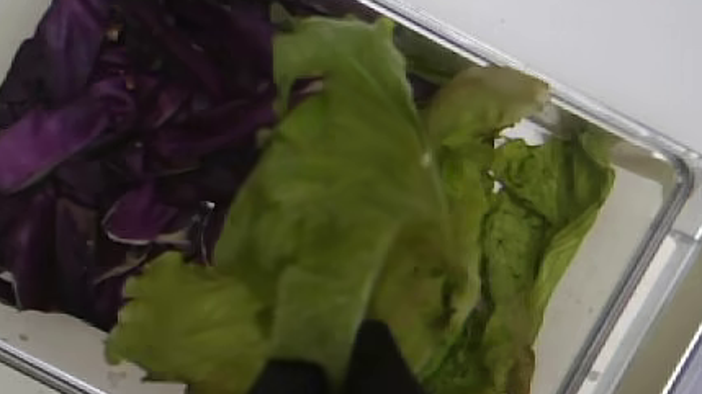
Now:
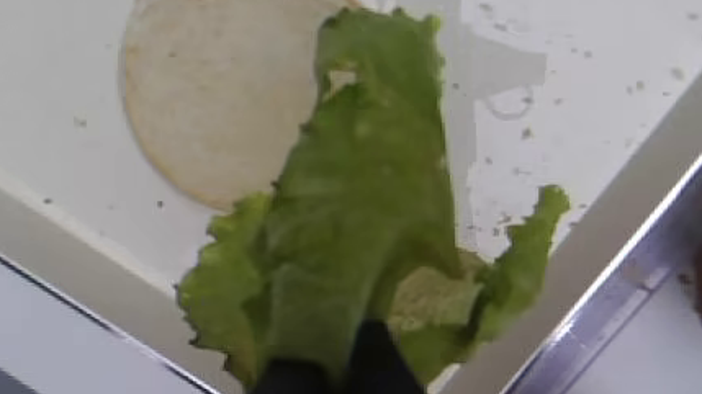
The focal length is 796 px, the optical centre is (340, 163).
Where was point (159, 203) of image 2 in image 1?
out of view
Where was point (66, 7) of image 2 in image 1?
out of view
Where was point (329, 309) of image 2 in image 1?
moved
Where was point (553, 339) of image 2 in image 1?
out of view
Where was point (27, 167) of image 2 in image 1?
out of view
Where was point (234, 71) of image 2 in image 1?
out of view
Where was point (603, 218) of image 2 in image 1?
out of view
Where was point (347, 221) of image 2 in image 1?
moved
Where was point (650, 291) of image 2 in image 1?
out of view
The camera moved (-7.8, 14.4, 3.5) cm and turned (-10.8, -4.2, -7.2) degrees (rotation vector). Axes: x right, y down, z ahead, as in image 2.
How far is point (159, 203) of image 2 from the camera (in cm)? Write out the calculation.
Match in image 1: out of view, so can't triangulate
Estimated depth ≈ 29.3 cm
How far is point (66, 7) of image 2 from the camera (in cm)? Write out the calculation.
Match in image 1: out of view, so can't triangulate
Estimated depth ≈ 27.9 cm
